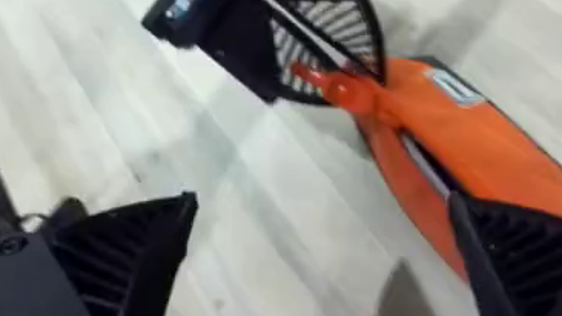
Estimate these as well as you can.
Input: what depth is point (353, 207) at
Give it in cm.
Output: 41.8 cm.
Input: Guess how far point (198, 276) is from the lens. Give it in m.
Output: 0.468 m.
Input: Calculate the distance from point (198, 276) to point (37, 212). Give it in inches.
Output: 8.2 in.
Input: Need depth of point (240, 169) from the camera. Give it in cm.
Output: 47.5 cm.
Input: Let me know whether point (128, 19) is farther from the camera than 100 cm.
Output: Nope.
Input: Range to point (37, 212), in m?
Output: 0.576 m.
